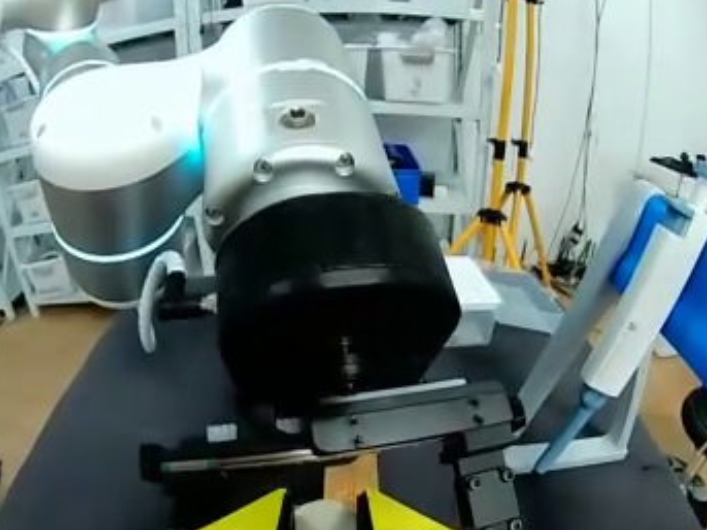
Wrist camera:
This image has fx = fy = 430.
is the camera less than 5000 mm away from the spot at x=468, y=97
Yes.

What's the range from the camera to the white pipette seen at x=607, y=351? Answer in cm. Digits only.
21.2

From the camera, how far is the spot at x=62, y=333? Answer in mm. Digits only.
1844

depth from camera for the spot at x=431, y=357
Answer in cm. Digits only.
13.4

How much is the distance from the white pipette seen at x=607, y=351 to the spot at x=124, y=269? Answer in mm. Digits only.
304

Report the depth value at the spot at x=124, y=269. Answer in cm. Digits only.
26.4

